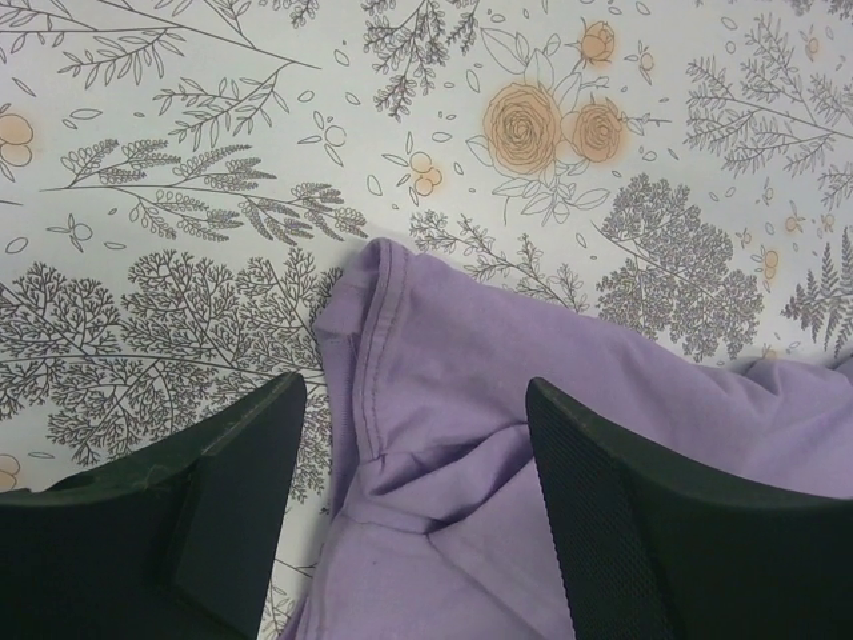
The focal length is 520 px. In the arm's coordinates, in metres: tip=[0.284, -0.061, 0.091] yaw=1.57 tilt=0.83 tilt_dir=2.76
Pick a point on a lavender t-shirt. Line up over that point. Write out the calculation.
Lavender t-shirt: pixel (440, 547)
Spot straight below the gripper: (347, 348)
Gap right in the image ≈ 0.041 m
Gap up in the image ≈ -0.095 m
Image right, in the arm's axes = (cos(yaw), sin(yaw)) = (cos(1.57), sin(1.57)) = (0.001, 1.000)
Image up, in the arm's axes = (-sin(yaw), cos(yaw)) = (-1.000, 0.001)
Move = gap right * image right + gap up * image up = 0.041 * (0.001, 1.000) + (-0.095) * (-1.000, 0.001) = (0.095, 0.041) m
Target = tip + move = (0.284, -0.061) + (0.095, 0.041) = (0.379, -0.020) m
Length of the move = sqrt(0.095^2 + 0.041^2) = 0.103 m
Lined up to begin with (within 0.02 m)? 0.103 >= 0.02, so no
